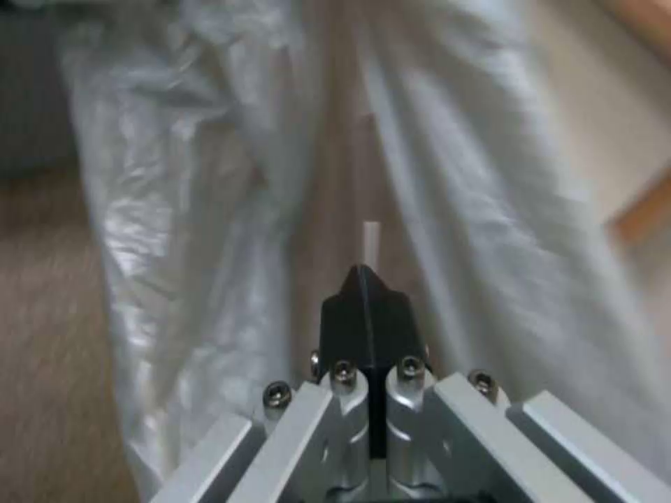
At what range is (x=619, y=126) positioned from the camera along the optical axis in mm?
216

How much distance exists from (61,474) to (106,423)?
1.88 inches

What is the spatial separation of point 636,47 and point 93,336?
0.516m

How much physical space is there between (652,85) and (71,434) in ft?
1.731

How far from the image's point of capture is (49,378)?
359 mm

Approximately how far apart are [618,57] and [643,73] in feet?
0.051

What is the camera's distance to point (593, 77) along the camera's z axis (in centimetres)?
22.2

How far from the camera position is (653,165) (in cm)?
20.7

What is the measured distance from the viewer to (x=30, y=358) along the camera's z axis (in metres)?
0.362

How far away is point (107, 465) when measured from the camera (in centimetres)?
34.8

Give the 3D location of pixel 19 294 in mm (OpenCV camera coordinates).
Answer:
(-354, 35, 379)

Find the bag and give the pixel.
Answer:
[196,210]

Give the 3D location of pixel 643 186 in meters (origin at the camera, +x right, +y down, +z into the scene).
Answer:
(0.194, -0.032, 0.214)

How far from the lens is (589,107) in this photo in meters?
0.227

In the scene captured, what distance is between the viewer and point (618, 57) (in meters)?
0.210
